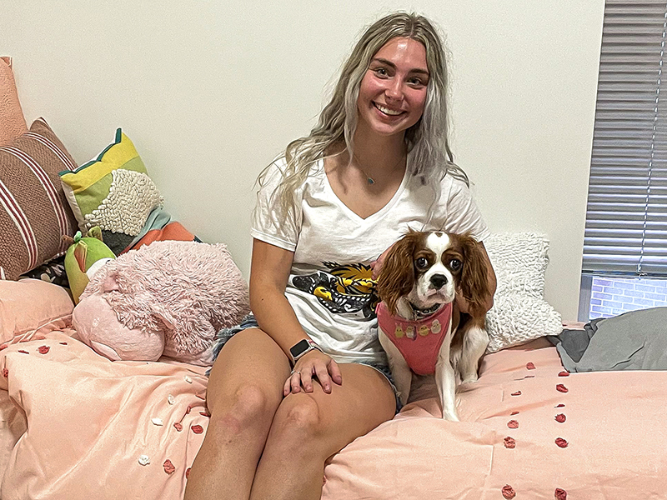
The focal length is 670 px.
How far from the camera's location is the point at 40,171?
77.1 inches

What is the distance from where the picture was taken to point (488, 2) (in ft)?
6.68

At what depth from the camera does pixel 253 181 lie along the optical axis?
2230 mm

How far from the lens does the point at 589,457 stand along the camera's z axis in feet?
4.25

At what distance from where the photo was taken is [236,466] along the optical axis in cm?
125

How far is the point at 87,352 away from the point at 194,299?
30 cm

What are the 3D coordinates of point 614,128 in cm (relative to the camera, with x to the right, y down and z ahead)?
(97, -42, 231)

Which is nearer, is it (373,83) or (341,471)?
(341,471)

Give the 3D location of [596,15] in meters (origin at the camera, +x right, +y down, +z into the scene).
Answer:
(0.79, -0.70, 2.01)

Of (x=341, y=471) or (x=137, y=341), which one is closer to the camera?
(x=341, y=471)

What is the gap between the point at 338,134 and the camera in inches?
68.9

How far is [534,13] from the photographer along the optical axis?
6.65ft

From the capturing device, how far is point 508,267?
2023mm

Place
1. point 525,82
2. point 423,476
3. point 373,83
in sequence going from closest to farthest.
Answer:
point 423,476
point 373,83
point 525,82

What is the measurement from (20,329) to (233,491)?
30.9 inches

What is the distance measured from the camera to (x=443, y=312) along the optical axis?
4.99 ft

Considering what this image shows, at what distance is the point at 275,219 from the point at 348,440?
576mm

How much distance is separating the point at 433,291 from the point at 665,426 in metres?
0.54

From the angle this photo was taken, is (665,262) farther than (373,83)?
Yes

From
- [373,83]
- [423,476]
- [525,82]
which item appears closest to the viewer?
[423,476]

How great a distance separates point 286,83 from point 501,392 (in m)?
1.16

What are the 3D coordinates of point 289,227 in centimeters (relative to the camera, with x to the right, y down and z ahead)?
(-11, -5, 167)

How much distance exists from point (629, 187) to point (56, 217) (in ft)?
6.18
